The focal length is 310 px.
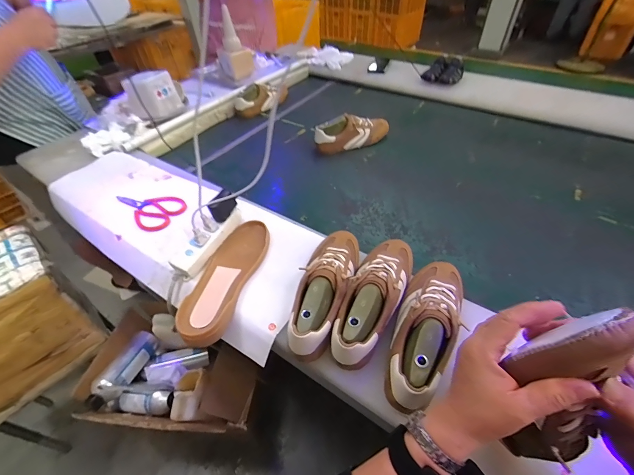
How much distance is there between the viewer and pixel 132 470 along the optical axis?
3.419 feet

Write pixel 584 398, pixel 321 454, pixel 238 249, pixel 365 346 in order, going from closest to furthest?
1. pixel 584 398
2. pixel 365 346
3. pixel 238 249
4. pixel 321 454

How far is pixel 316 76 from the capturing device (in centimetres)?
146.8

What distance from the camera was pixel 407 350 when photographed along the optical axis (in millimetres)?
417

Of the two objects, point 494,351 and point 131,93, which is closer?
point 494,351

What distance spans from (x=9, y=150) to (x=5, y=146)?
0.016m

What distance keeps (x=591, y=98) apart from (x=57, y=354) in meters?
1.805

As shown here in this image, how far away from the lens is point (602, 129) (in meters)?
1.092

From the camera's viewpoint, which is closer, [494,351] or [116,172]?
[494,351]

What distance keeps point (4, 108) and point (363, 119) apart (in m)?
1.092

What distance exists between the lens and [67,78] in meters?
1.084

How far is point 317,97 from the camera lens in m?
1.321

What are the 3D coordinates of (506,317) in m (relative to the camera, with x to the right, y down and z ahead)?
(0.166, 0.070, 0.272)

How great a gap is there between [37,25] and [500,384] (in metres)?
1.281

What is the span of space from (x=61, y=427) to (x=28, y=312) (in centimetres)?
60.1

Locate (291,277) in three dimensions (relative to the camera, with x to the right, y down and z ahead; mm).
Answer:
(-47, 75, 570)

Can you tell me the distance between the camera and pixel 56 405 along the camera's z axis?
3.948ft

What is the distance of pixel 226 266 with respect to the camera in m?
0.608

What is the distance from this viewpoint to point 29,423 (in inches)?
42.61

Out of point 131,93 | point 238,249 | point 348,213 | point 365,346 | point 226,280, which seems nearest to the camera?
point 365,346

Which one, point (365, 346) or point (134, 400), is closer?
point (365, 346)

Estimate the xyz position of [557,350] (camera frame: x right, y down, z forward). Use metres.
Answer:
(0.183, 0.086, 0.236)

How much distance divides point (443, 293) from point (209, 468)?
104.9 centimetres
